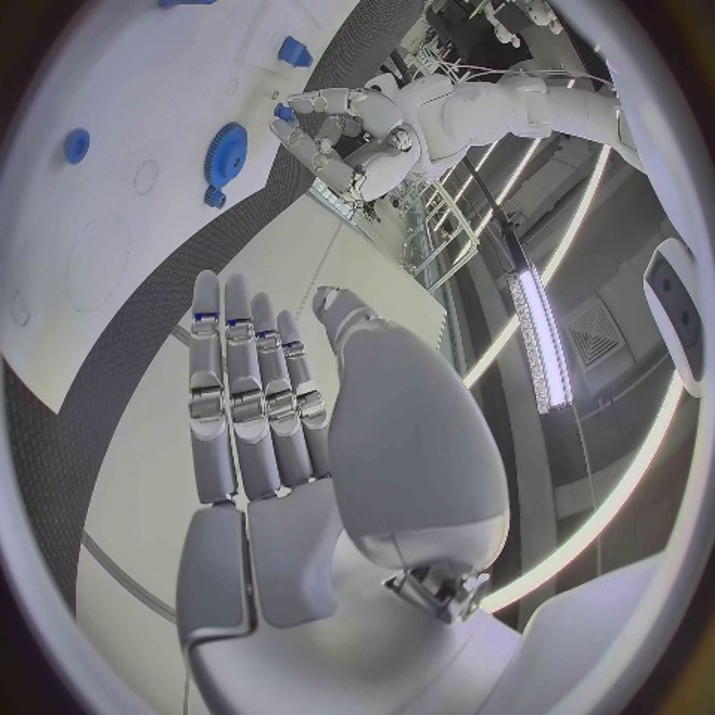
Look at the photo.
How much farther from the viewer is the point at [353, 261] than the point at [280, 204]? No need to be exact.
57cm
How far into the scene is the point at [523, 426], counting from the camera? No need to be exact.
135cm
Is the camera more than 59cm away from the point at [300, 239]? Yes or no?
yes
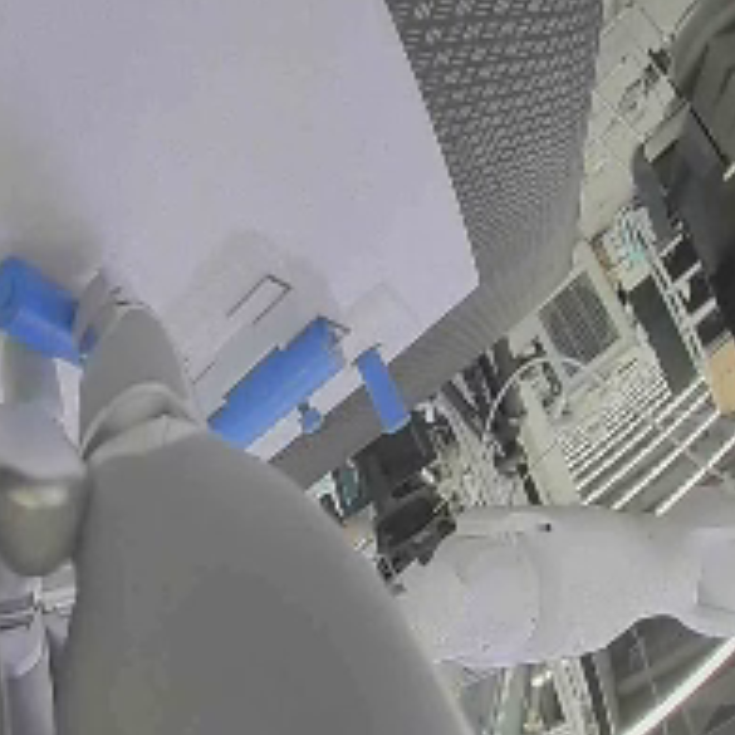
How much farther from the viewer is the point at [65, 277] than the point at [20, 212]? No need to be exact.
2cm
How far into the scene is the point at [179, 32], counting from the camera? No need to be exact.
9cm
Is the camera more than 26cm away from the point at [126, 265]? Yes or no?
no
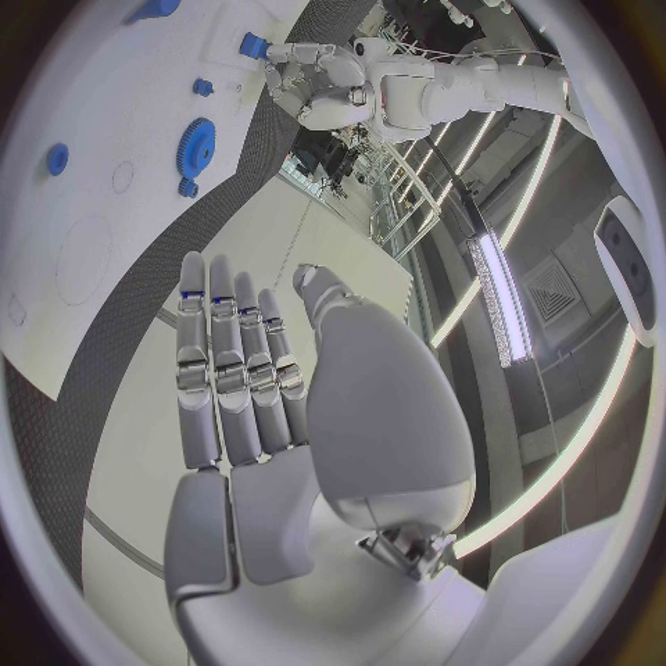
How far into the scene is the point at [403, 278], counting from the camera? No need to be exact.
122cm
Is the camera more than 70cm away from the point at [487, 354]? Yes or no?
yes
